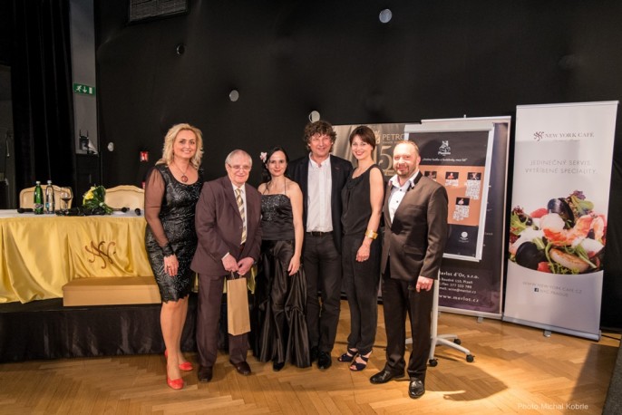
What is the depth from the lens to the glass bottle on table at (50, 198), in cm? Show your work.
Edge pixels: (49, 180), (50, 213)
True size across the view ≈ 26.8 cm
Size in the image = √((50 − 49)² + (213 − 180)²) = 33 px
Focal length ≈ 430 px
Depth = focal length × true size / size in the image = 430 × 26.8 / 33 = 349.2 cm
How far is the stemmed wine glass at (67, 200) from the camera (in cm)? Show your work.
Edge pixels: (64, 187), (67, 211)
True size across the view ≈ 20.0 cm
Size in the image = √((67 − 64)² + (211 − 187)²) = 24 px
Depth = focal length × true size / size in the image = 430 × 20.0 / 24 = 358.3 cm
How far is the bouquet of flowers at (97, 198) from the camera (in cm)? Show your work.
Edge pixels: (82, 209), (112, 209)
True size across the view ≈ 23.8 cm
Size in the image = 112 − 82 = 30 px
Depth = focal length × true size / size in the image = 430 × 23.8 / 30 = 341.1 cm
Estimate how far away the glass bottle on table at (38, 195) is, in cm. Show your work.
Edge pixels: (38, 181), (38, 214)
True size across the view ≈ 27.9 cm
Size in the image = 214 − 181 = 33 px
Depth = focal length × true size / size in the image = 430 × 27.9 / 33 = 363.5 cm
